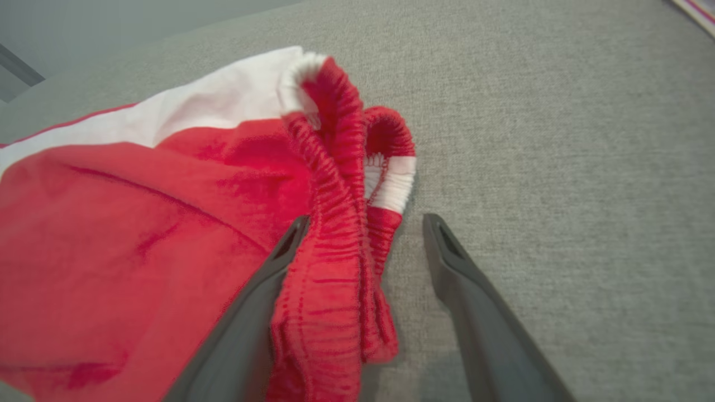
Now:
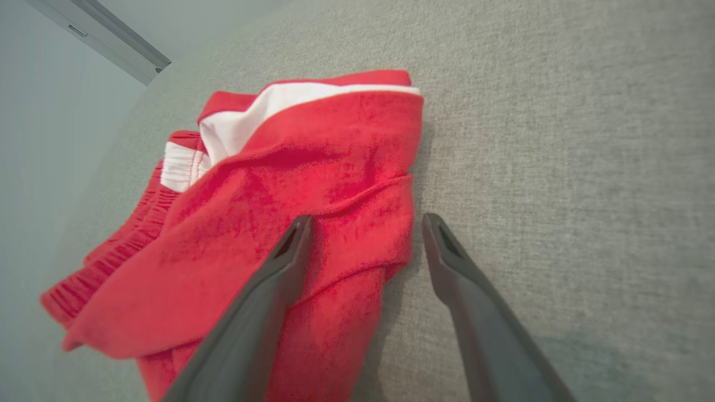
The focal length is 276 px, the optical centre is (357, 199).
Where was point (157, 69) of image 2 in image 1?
[28, 86]
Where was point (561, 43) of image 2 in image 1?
[352, 80]
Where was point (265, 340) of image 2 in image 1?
on the gripper
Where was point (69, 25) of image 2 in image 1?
out of view
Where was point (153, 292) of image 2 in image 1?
out of view
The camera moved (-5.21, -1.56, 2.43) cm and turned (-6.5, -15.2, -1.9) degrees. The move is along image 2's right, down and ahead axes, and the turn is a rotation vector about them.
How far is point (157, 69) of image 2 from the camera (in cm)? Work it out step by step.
Match in image 1: (28, 86)
Lens distortion: too large to triangulate
Depth ≈ 82.4 cm
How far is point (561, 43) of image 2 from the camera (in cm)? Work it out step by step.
Match in image 1: (352, 80)
Lens distortion: small
With the camera's turn undone = (352, 80) rotated by (6.5, 15.2, 1.9) degrees = (434, 37)
Disparity in x = 434 - 561 = -127 px
Pixels from centre = 434 - 357 = 77 px
Depth = (focal length · move right - pixels from centre · move ahead) / disparity = (276 · (-5.21) - 77 · 2.43) / (-127) = (-1437.96 - 187.11) / (-127) = -1625.07 / (-127) = 12.8 cm
